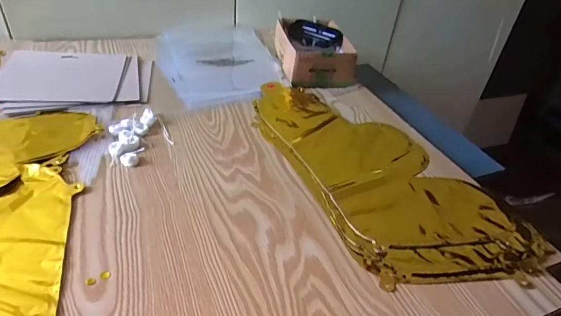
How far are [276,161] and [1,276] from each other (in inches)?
13.37

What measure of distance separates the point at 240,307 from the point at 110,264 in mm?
142

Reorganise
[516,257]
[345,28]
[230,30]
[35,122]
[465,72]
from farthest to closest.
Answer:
[465,72], [345,28], [230,30], [35,122], [516,257]

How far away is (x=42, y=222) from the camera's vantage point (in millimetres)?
426

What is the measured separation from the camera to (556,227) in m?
0.917

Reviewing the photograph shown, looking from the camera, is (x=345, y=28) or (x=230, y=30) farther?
(x=345, y=28)

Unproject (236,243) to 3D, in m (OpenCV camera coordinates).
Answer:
(-0.049, 0.096, 0.433)

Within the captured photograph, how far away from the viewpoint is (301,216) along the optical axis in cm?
47.4

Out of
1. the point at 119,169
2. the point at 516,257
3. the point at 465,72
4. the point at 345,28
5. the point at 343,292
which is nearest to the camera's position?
the point at 343,292

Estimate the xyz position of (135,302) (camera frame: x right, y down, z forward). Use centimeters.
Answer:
(-13.7, 13.7, 36.6)

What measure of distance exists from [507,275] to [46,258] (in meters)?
0.493

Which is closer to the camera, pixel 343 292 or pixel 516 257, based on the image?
pixel 343 292

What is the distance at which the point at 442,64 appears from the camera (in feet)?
4.317

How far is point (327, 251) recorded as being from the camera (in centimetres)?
43.4

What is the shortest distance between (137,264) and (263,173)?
202mm

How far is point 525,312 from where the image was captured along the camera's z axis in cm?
39.5

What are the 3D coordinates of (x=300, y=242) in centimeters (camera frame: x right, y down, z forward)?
(2.2, 9.6, 43.9)

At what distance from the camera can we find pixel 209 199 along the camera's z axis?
1.593ft

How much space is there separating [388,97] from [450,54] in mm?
641

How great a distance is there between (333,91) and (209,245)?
0.443m

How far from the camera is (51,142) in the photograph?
0.536 m

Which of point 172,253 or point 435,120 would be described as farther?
point 435,120

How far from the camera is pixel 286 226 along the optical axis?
0.458 meters
